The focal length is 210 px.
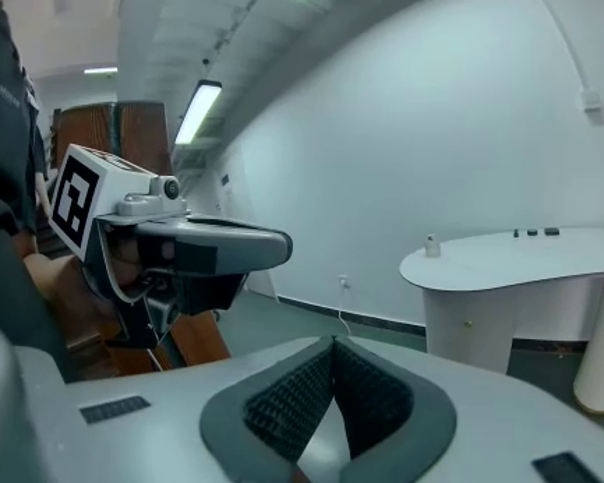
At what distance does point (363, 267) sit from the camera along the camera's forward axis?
5.144ft

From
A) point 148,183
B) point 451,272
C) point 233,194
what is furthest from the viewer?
point 233,194

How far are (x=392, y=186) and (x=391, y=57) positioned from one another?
809mm

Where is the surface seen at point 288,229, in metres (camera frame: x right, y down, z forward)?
(-0.145, -0.121, 2.171)

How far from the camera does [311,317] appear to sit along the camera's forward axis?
2136 millimetres

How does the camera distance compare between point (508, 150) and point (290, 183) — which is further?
point (290, 183)

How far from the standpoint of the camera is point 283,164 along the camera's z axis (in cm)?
194.2

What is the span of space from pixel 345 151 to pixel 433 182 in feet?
2.151

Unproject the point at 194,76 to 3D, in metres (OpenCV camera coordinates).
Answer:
(-1.078, -1.538, 1.630)

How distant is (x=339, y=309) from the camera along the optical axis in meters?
1.911

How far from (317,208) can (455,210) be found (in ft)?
3.534

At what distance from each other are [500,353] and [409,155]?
110.4 cm

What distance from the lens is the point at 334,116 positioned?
54.14 inches

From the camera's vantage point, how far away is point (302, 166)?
1766mm

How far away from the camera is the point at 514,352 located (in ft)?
2.582

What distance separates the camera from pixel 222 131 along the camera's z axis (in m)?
2.772

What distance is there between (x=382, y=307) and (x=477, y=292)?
1.129m

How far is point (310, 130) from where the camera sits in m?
1.579

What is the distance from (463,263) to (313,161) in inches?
53.18

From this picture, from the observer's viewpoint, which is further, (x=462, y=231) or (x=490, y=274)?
(x=462, y=231)

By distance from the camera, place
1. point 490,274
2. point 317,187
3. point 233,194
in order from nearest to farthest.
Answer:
point 490,274, point 317,187, point 233,194

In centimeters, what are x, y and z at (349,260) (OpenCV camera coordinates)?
(37.8, 15.3, 165.3)

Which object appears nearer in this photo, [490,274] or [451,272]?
[490,274]
